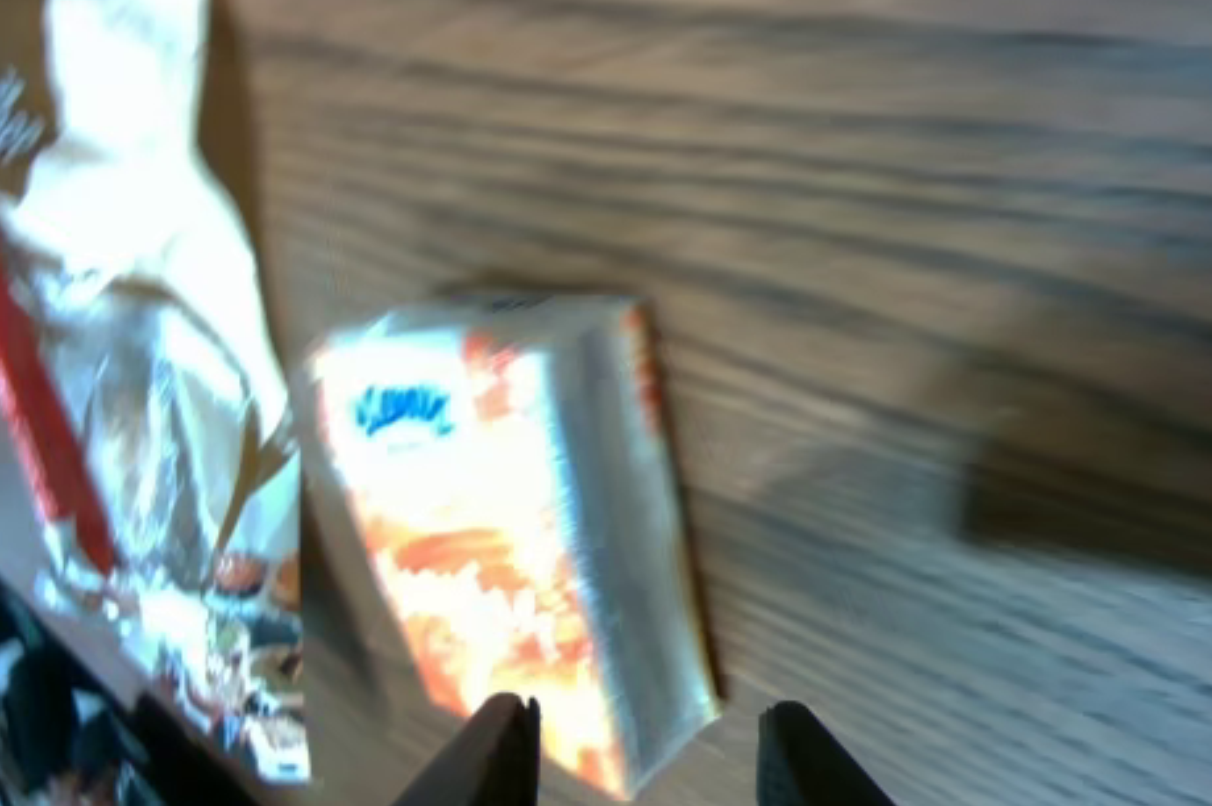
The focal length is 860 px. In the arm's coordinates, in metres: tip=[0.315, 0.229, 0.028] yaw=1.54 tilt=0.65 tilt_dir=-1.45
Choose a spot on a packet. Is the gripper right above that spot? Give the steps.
Packet: pixel (488, 406)
Going straight down, the gripper lands at: (813, 569)
Offset right in the picture ≈ -0.037 m
Offset up in the picture ≈ 0.025 m
Picture right, in the arm's axes = (cos(yaw), sin(yaw)) = (cos(1.54), sin(1.54)) = (0.031, 1.000)
Picture up, in the arm's axes = (-sin(yaw), cos(yaw)) = (-1.000, 0.031)
Move = offset right × picture right + offset up × picture up = -0.037 × (0.031, 1.000) + 0.025 × (-1.000, 0.031) = (-0.026, -0.036) m
Goal = tip + move = (0.315, 0.229) + (-0.026, -0.036) = (0.289, 0.193) m
Distance to move = √((-0.026)² + (-0.036)²) = 0.044 m
Lined up (within 0.02 m)? 0.044 ≥ 0.02, so no
